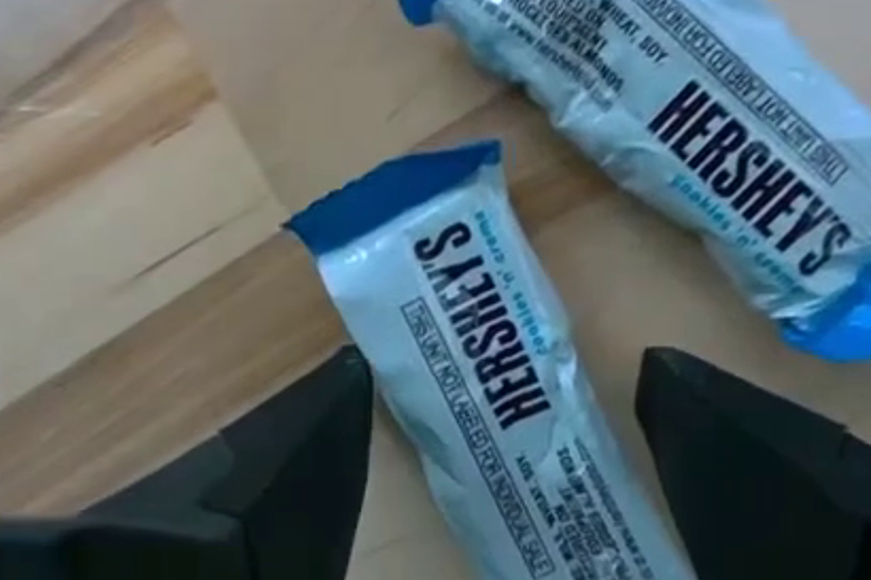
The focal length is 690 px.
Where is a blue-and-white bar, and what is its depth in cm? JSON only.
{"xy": [506, 377], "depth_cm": 9.6}
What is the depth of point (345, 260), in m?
0.097
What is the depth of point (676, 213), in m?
0.094
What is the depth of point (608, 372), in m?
0.104
